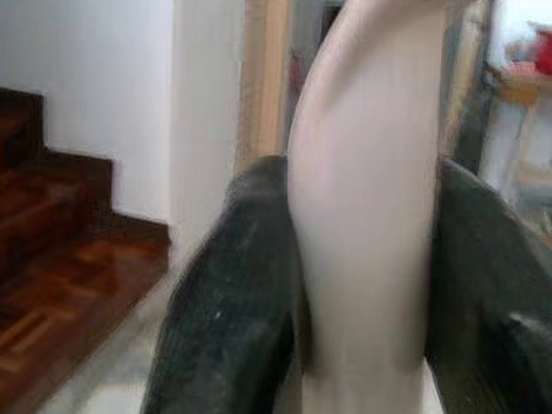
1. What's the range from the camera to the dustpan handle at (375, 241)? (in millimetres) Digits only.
66
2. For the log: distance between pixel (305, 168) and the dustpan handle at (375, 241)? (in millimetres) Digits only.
14
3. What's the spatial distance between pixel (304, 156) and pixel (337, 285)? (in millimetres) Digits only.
19
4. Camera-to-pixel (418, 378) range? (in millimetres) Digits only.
80
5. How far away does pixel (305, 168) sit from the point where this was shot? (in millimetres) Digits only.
65
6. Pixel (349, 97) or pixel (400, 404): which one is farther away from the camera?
pixel (400, 404)
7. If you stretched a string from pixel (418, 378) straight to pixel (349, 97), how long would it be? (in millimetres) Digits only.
47
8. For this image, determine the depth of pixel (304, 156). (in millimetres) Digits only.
64
